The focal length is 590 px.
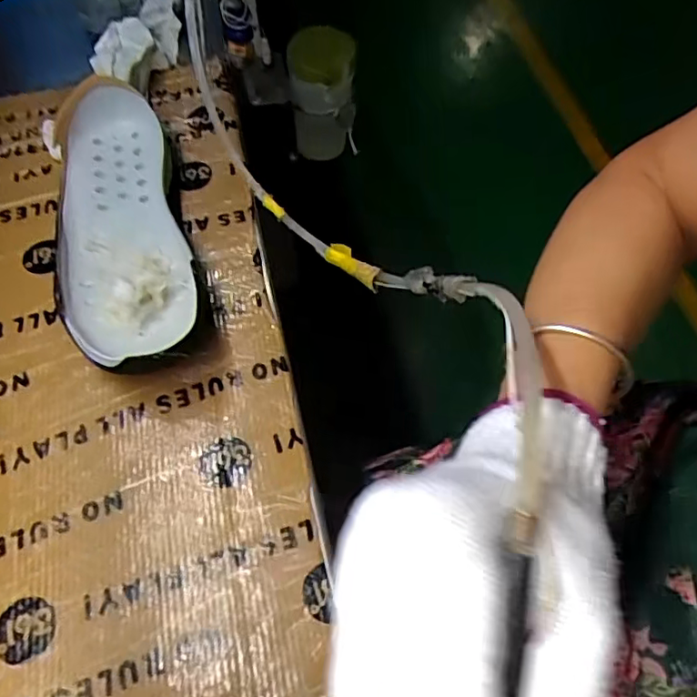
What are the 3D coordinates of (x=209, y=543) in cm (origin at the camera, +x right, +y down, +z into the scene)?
(-8.3, 11.6, 35.2)

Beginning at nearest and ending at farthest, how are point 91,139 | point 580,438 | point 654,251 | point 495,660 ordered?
point 495,660, point 580,438, point 654,251, point 91,139

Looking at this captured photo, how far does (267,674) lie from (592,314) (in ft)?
0.83

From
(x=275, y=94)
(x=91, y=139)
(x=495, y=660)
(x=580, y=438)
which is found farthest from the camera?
(x=275, y=94)

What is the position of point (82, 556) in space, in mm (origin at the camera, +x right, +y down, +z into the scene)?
(-158, 123, 350)

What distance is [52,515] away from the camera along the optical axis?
0.36 m

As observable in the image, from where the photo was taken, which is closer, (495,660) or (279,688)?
(495,660)

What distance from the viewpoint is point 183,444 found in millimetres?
383

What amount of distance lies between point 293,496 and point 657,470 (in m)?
0.22

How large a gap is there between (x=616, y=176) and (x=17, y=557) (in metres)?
0.41

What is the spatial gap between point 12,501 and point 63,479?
1.26 inches

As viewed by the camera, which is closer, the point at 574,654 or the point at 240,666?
the point at 574,654

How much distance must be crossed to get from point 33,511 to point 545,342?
1.037ft

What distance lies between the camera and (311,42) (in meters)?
0.63

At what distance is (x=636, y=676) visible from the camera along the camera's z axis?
29.9 cm

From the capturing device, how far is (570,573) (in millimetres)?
173

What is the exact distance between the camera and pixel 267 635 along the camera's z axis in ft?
1.07

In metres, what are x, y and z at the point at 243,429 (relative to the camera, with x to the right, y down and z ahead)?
(-0.069, 0.054, 0.389)

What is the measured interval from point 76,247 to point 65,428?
5.42 inches

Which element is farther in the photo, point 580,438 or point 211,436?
point 211,436

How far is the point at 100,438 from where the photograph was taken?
384 mm

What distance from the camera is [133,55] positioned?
52.7 cm

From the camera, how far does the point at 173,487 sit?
0.37m
